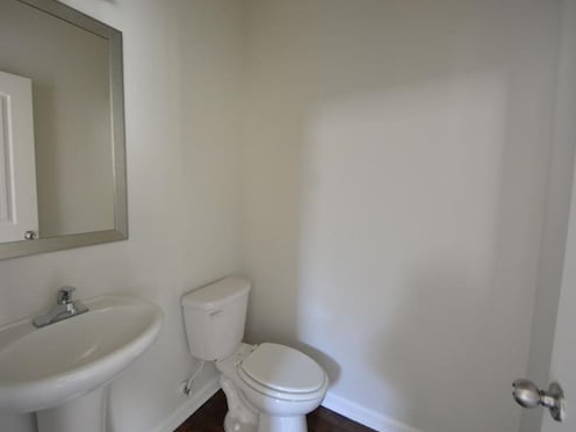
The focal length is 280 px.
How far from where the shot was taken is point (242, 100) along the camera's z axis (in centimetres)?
161

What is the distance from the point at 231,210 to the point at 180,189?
0.38 metres

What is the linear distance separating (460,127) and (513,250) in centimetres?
52

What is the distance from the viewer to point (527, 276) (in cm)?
115

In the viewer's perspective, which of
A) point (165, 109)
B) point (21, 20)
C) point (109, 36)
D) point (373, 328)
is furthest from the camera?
point (373, 328)

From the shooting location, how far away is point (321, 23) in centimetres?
140

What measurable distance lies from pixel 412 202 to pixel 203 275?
1.09 m

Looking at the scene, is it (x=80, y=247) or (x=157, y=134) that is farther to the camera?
(x=157, y=134)

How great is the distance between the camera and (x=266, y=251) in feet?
5.47

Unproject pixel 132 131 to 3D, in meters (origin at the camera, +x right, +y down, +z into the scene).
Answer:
(-0.64, -0.34, 1.06)

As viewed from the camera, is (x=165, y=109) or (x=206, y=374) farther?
(x=206, y=374)

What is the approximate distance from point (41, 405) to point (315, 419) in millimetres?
1327

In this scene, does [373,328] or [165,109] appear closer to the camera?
[165,109]

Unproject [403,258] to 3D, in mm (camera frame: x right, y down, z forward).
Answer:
(519, 193, 1343)

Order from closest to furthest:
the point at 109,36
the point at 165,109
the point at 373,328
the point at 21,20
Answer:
the point at 21,20 → the point at 109,36 → the point at 165,109 → the point at 373,328

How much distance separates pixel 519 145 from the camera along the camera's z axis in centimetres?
112

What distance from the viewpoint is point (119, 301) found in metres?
0.98

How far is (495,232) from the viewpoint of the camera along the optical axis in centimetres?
118

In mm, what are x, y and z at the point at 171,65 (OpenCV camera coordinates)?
(-535, -683, 1194)

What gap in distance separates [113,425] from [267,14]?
2.12 meters

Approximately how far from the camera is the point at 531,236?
114cm

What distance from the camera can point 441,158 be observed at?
4.06 feet

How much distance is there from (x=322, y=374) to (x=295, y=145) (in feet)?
3.69
